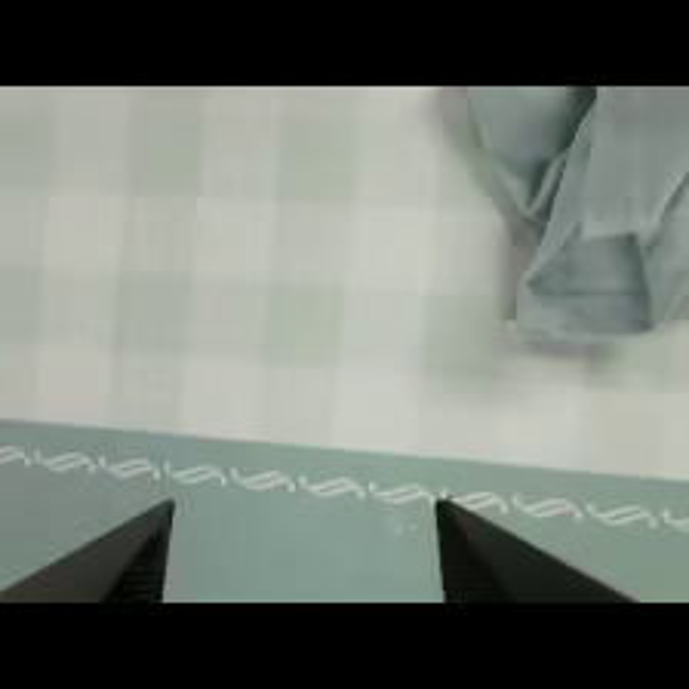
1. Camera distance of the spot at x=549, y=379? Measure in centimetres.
Roughly 34.9 centimetres from the viewpoint.
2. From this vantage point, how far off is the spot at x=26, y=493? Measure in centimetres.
The spot at x=26, y=493 sits about 37.7 centimetres away.
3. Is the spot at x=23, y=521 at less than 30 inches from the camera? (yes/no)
yes
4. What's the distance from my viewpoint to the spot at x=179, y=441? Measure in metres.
About 0.368 metres.
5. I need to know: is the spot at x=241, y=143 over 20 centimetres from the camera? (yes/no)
yes
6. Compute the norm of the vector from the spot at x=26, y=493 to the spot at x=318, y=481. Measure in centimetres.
Estimated: 15.6 centimetres.
